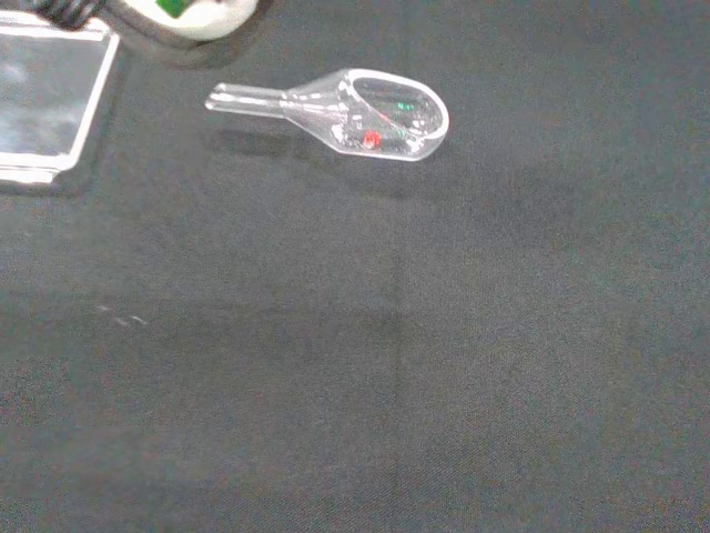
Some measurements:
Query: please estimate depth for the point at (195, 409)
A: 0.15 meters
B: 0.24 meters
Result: B
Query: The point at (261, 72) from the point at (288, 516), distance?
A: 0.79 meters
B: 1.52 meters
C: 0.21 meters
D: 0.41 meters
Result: C
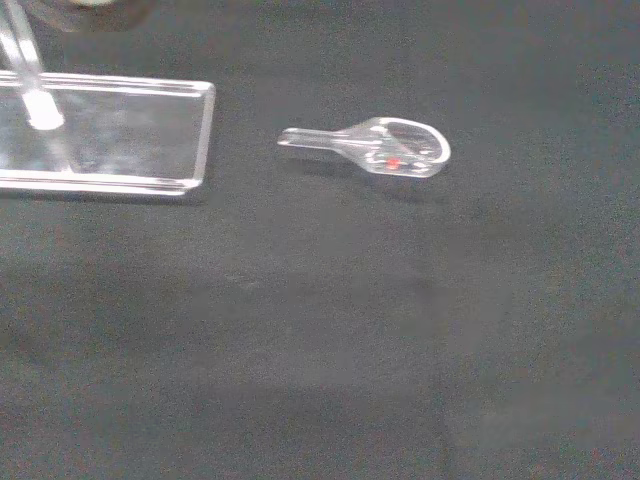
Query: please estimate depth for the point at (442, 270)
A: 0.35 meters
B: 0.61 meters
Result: A
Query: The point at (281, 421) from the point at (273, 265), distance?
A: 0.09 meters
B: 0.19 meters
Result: A
